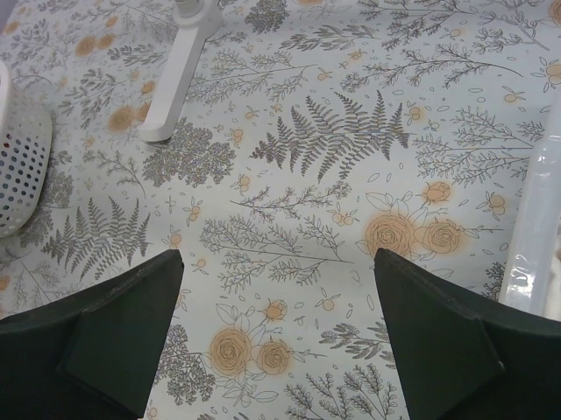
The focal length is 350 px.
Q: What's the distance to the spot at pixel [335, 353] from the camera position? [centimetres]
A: 27.8 centimetres.
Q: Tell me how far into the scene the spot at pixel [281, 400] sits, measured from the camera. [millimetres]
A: 280 millimetres.
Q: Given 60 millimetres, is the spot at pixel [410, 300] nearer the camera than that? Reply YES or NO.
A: NO.
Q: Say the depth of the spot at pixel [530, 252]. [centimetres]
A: 16.7 centimetres.
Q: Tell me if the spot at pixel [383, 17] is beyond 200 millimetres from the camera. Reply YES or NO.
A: YES.
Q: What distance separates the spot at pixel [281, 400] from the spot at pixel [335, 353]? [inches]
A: 2.3 inches.
